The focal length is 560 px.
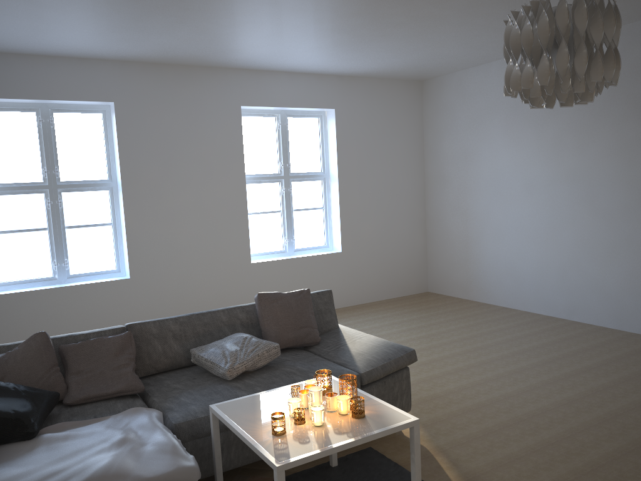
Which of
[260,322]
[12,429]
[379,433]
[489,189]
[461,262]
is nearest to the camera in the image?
[379,433]

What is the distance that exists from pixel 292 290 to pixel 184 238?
1.41 metres

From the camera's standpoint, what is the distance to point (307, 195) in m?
6.77

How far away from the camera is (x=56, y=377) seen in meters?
2.94

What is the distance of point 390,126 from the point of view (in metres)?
7.03

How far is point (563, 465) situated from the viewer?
2.88 m

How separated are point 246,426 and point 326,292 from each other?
178cm

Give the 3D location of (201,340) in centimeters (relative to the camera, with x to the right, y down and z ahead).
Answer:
(-75, 57, 350)

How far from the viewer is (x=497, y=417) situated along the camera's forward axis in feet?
11.5

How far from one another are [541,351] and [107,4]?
430cm

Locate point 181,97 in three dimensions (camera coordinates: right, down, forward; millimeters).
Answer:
(-1416, -1544, 5644)

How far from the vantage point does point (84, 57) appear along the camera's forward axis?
5.10 m

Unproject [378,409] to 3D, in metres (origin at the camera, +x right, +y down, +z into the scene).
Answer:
(0.26, 0.71, 2.46)

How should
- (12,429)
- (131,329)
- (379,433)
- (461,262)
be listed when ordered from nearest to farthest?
(379,433)
(12,429)
(131,329)
(461,262)

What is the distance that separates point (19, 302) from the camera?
502 cm

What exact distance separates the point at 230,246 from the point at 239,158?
3.13 feet

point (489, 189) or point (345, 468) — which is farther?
point (489, 189)

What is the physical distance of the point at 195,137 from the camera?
5.75 m

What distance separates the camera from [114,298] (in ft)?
17.9

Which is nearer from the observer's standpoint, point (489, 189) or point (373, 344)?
point (373, 344)

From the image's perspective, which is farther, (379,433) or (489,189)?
(489,189)

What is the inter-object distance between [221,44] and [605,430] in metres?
4.18

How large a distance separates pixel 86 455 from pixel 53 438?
264 millimetres
